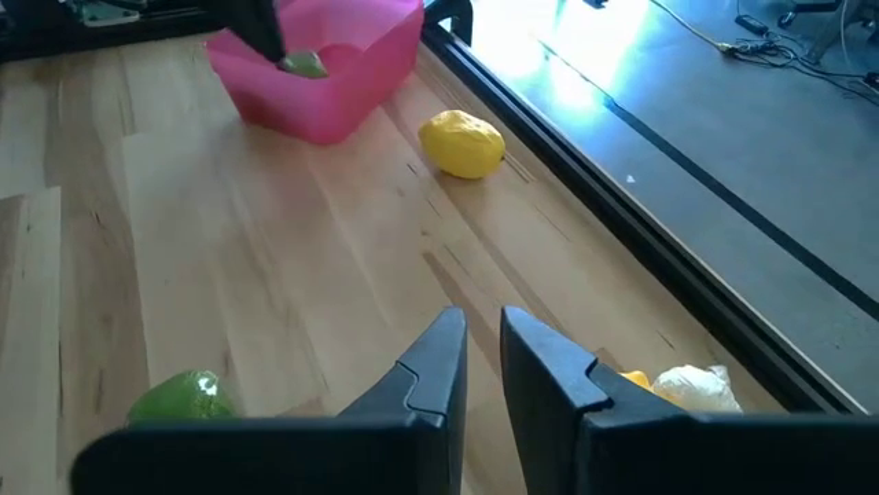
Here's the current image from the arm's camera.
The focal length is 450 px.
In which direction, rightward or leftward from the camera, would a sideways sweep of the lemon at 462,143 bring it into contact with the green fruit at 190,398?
Leftward.
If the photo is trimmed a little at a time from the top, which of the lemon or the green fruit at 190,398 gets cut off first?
The lemon.
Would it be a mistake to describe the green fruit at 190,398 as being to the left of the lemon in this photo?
No.
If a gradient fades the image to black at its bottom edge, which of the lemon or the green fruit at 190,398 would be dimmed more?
The green fruit.
